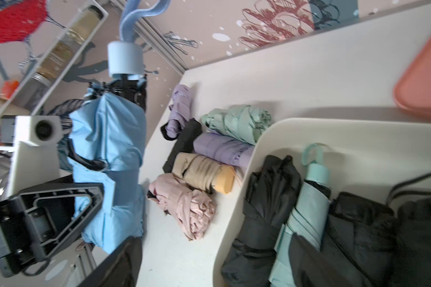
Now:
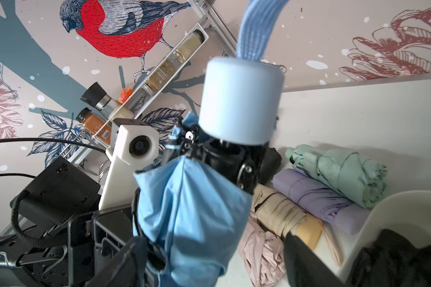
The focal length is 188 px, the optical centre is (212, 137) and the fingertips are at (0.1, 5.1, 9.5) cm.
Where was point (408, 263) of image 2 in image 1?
[276, 172]
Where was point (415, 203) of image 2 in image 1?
[282, 131]
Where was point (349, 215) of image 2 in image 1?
[248, 154]
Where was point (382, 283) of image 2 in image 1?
[262, 189]
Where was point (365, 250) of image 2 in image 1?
[253, 173]
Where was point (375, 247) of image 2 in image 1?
[260, 170]
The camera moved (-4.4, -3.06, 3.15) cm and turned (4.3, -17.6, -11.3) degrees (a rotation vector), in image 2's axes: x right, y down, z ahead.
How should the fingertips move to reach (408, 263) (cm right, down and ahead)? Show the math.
Same point in image 1: (276, 172)
Lens distortion: small
Without the rotation = (276, 172) rotated by (-4.3, 17.6, 11.3) degrees = (341, 215)
Shift in x = 341 − 408 = -67 px
Pixels from centre = 341 − 212 = 129 px
Depth = (focal length × move right − pixels from centre × move ahead) ÷ shift = (188 × (-4.4) − 129 × 3.15) ÷ (-67) = (-827.2 − 406.35) ÷ (-67) = -1233.55 ÷ (-67) = 18.4 cm
Right of the camera ≈ 19.3 cm
Down from the camera ≈ 11.6 cm
Offset = (right, down, depth) − fingertips = (19.3, 11.6, 18.4) − (0.1, 5.1, 9.5) = (19.2, 6.5, 8.9) cm
If I closed now, would that point be between the fingertips? no
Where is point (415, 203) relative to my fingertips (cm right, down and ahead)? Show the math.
Same point in image 1: (282, 131)
Lens distortion: small
Without the rotation = (282, 131) rotated by (-4.3, 17.6, 11.3) degrees = (357, 168)
Shift in x = 357 − 415 = -58 px
Pixels from centre = 357 − 212 = 145 px
Depth = (focal length × move right − pixels from centre × move ahead) ÷ shift = (188 × (-4.4) − 145 × 3.15) ÷ (-58) = (-827.2 − 456.75) ÷ (-58) = -1283.95 ÷ (-58) = 22.1 cm
Right of the camera ≈ 23.9 cm
Down from the camera ≈ 7.2 cm
Offset = (right, down, depth) − fingertips = (23.9, 7.2, 22.1) − (0.1, 5.1, 9.5) = (23.8, 2.1, 12.6) cm
If I closed now, would that point be between the fingertips? no
